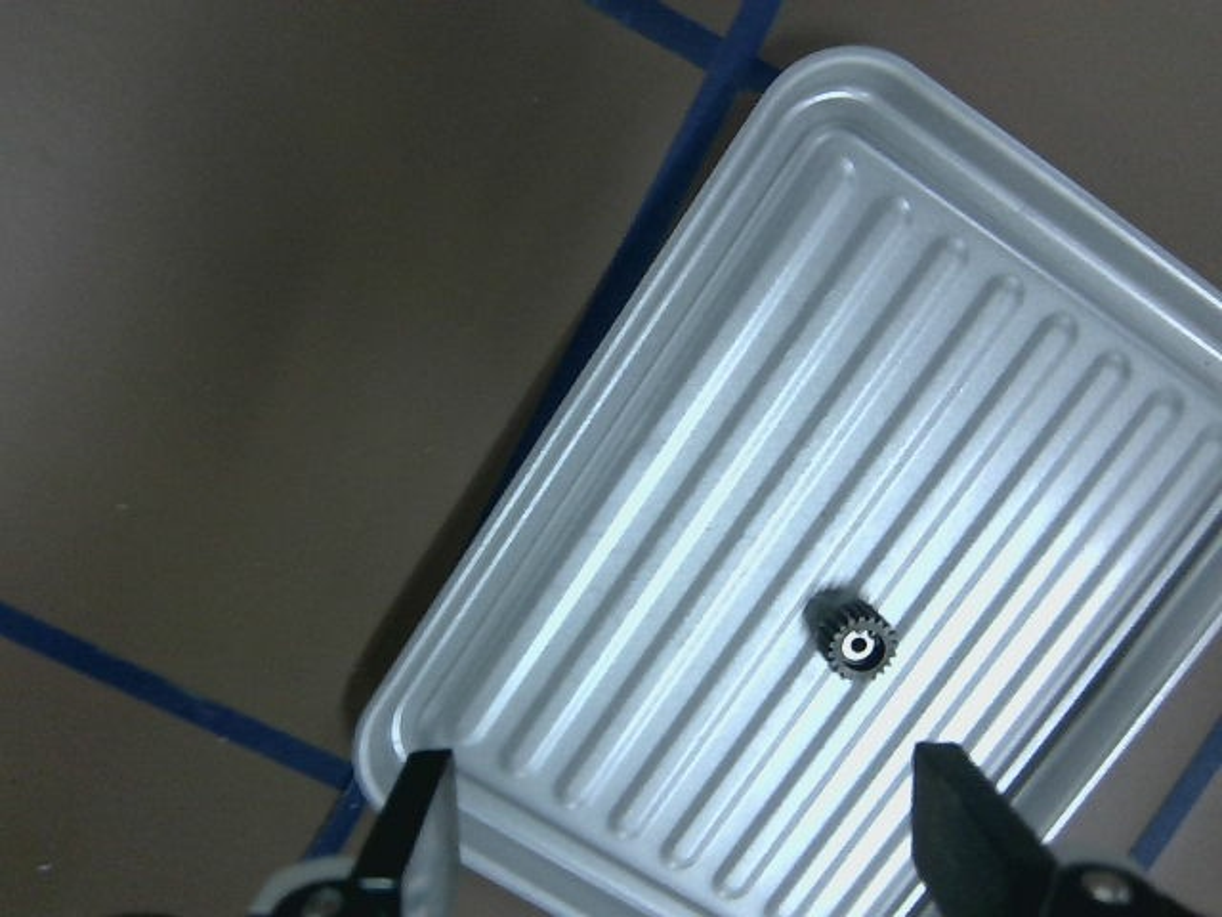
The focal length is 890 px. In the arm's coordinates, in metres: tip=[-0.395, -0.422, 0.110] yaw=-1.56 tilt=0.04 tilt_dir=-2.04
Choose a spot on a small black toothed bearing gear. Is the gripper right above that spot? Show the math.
Small black toothed bearing gear: at (854, 639)
Going straight down, the gripper lands at: (643, 604)
Error right in the image ≈ 0.062 m
Error up in the image ≈ -0.011 m
Image right, in the arm's axes = (cos(yaw), sin(yaw)) = (cos(-1.56), sin(-1.56)) = (0.011, -1.000)
Image up, in the arm's axes = (-sin(yaw), cos(yaw)) = (1.000, 0.011)
Move = error right × image right + error up × image up = 0.062 × (0.011, -1.000) + (-0.011) × (1.000, 0.011) = (-0.010, -0.062) m
Goal = tip + move = (-0.395, -0.422) + (-0.010, -0.062) = (-0.405, -0.484) m
Length of the move = √((-0.010)² + (-0.062)²) = 0.063 m
Lined up (within 0.02 m)? 0.063 ≥ 0.02, so no
